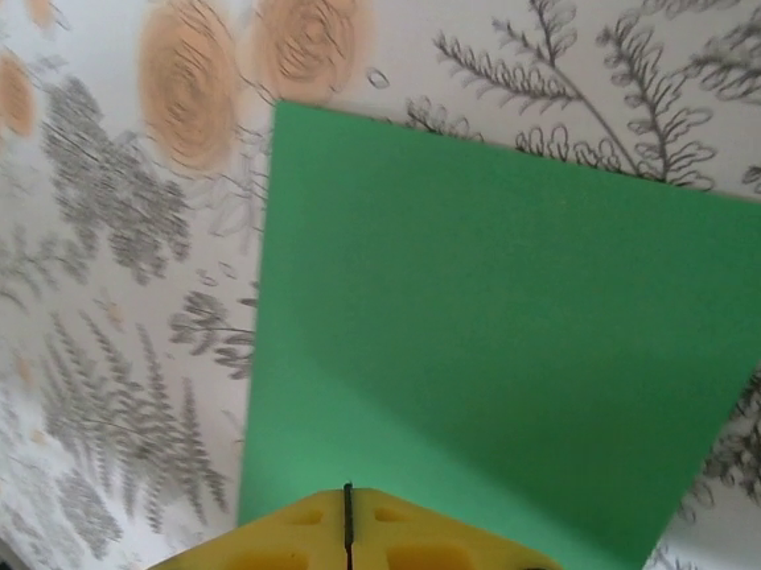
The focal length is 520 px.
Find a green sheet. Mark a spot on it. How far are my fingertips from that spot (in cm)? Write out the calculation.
Where the fingertips would meet: at (348, 512), depth ≈ 9.3 cm
Green sheet: at (510, 339), depth ≈ 9.4 cm
Ahead = object depth - fingertip depth = 9.4 - 9.3 = 0.1 cm
Right of the fingertips ≈ 2.9 cm
Down from the fingertips ≈ -3.1 cm
Distance = √(ahead² + right² + down²) = √(0.1² + 2.9² + (-3.1)²) = 4.2 cm
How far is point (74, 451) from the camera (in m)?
0.26
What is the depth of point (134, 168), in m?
0.15
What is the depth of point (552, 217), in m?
0.08
